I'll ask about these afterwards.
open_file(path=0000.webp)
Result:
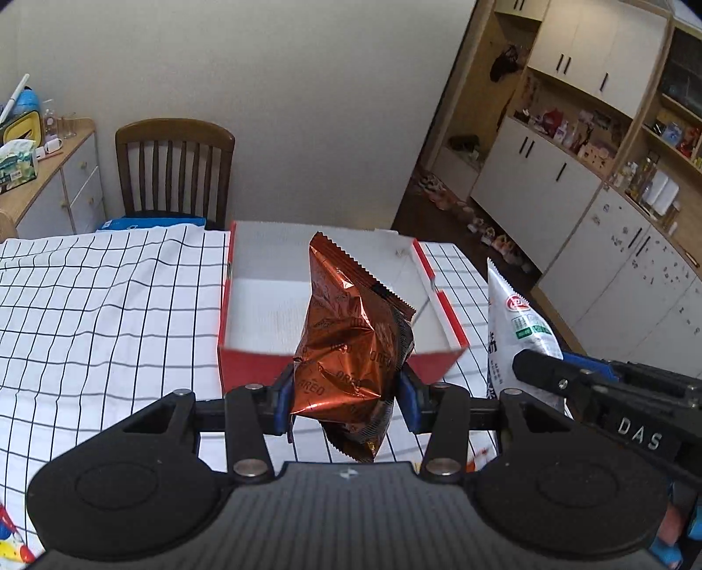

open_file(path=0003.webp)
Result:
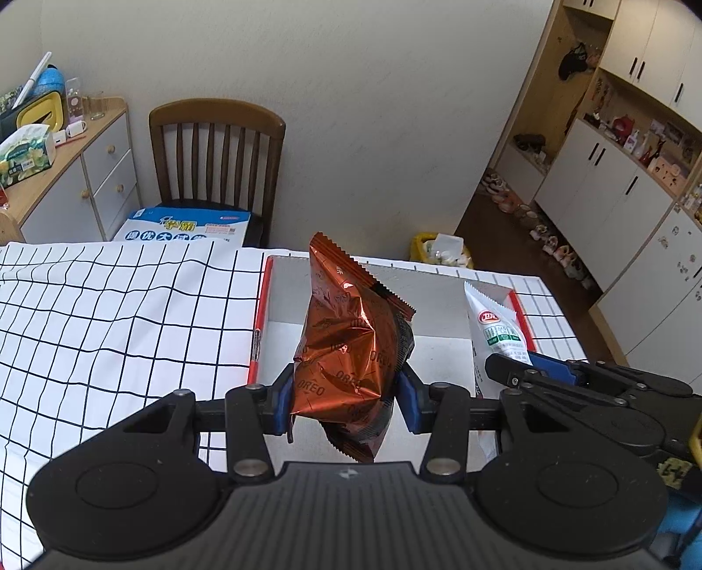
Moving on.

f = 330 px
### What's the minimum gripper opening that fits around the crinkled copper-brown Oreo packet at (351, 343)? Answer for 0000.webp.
45 mm.

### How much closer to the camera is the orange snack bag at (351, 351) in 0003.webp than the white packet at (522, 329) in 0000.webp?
42 mm.

